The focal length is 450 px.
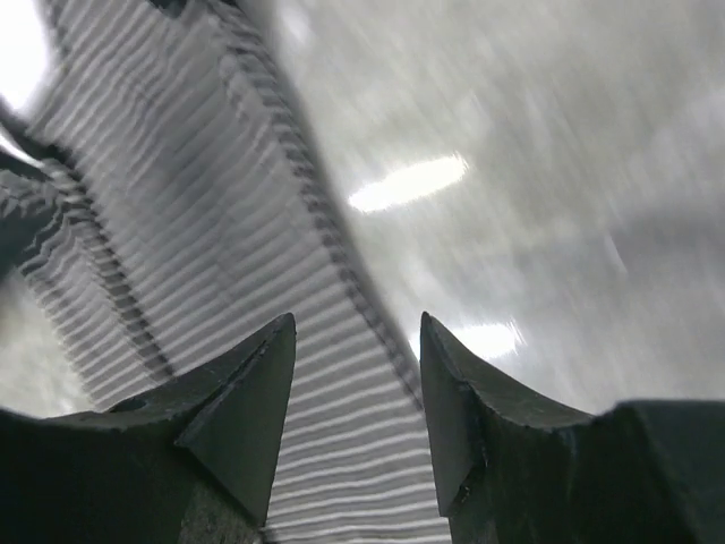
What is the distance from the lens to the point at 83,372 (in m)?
0.374

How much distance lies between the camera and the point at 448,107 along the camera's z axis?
0.198 metres

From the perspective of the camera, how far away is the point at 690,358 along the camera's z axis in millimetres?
179

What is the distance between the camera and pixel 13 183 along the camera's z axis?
13.18 inches

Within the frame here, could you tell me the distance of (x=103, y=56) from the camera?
0.283m

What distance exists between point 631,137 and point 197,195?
23.2 cm

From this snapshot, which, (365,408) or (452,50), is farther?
(365,408)

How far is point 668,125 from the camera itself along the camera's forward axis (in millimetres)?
165

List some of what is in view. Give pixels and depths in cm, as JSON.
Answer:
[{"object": "fabric", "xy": [170, 181], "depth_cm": 28.1}]

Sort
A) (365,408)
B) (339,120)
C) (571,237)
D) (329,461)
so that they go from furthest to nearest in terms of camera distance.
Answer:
(329,461) → (365,408) → (339,120) → (571,237)

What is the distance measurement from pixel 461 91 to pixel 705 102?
0.090m

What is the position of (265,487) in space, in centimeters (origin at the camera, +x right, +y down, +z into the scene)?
(-2.6, 5.4, 11.0)

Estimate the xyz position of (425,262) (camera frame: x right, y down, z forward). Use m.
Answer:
(0.026, -0.004, 0.219)

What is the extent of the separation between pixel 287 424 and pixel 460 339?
0.439 ft

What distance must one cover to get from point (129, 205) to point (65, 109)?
86mm

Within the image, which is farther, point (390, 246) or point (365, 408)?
point (365, 408)

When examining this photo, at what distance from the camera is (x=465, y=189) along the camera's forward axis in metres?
0.203

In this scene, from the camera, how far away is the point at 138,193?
29.6 centimetres
